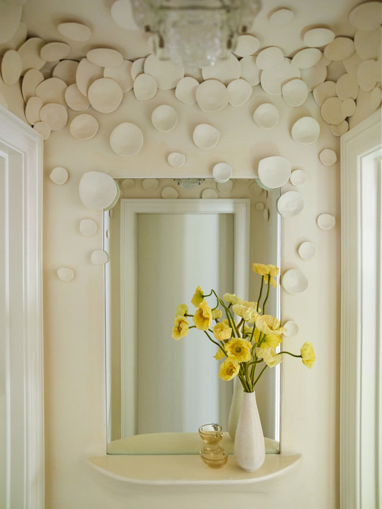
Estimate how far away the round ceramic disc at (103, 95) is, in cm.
140.7
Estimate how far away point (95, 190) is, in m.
1.44
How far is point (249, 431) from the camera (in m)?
1.35
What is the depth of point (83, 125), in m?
1.43
